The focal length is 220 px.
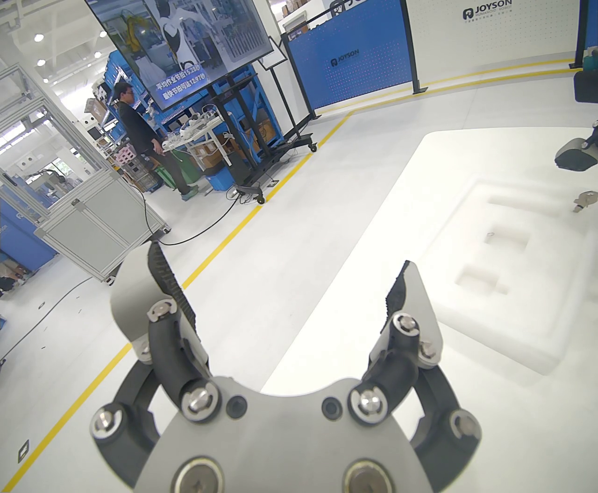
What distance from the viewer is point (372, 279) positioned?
390mm

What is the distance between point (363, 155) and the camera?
2.056 m

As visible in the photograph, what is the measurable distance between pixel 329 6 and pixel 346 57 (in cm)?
56.2

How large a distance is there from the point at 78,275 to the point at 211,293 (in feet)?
9.769

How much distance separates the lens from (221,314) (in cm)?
139.5

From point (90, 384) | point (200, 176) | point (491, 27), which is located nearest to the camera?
point (90, 384)

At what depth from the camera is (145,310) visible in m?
0.087

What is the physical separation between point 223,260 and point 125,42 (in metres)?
1.678

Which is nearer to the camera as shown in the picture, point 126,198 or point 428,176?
point 428,176

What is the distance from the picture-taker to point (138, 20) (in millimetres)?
1391

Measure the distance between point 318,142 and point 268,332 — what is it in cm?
242.5

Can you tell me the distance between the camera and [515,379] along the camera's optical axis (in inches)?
8.92

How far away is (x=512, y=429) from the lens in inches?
7.87

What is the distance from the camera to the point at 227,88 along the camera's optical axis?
208.7 cm

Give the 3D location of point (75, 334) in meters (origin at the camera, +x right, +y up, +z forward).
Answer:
(-1.993, -0.796, 1.991)

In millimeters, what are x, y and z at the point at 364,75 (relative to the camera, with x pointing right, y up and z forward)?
(1012, 2249, 2755)

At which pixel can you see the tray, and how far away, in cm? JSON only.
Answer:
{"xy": [504, 261], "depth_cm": 29.2}
